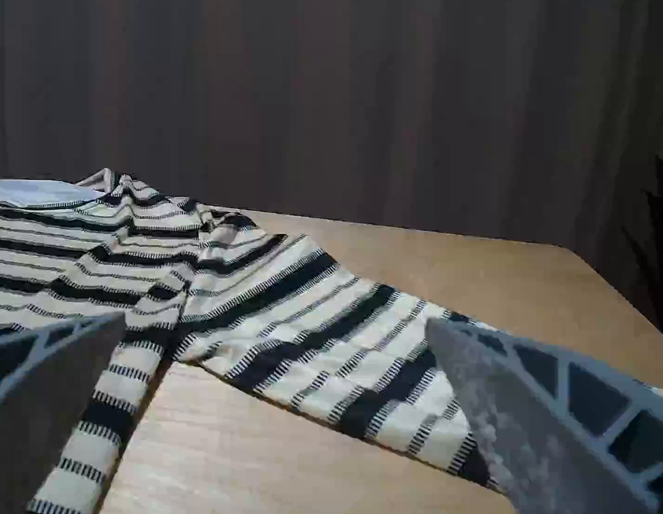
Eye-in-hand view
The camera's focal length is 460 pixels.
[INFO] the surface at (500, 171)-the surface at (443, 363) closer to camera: The surface at (443, 363).
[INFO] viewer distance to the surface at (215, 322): 27.8 centimeters.
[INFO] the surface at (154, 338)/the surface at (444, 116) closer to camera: The surface at (154, 338).
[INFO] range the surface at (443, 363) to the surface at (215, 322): 19.2 centimeters.
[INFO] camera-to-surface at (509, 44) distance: 92.2 centimeters.
